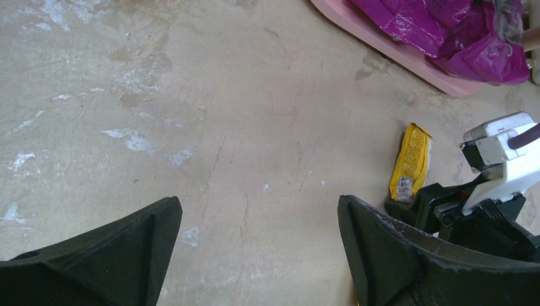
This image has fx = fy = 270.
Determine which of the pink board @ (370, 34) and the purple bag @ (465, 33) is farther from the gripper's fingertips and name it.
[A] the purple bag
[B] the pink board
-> A
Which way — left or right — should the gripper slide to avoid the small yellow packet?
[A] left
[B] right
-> A
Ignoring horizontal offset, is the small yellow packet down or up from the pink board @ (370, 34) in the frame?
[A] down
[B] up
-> A
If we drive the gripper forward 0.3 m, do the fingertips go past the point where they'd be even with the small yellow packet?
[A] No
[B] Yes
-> B
